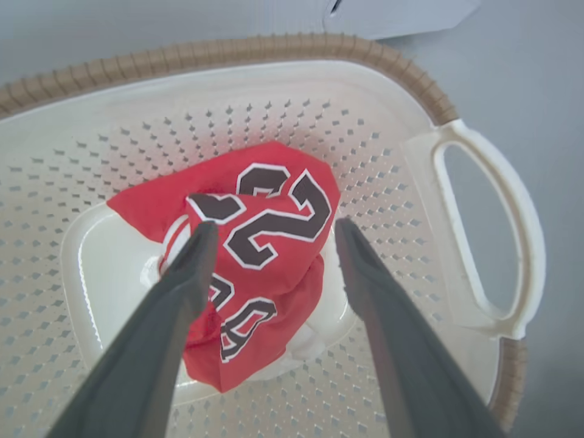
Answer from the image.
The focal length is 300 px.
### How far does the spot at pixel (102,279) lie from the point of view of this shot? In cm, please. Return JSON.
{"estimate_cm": 26.0}

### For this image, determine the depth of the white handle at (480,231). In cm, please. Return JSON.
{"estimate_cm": 33.4}

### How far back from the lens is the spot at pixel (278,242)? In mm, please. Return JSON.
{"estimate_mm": 203}

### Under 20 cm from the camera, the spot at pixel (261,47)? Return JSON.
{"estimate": true}

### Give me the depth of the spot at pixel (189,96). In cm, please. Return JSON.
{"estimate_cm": 15.9}

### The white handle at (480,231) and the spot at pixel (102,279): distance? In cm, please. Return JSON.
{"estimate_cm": 38.4}

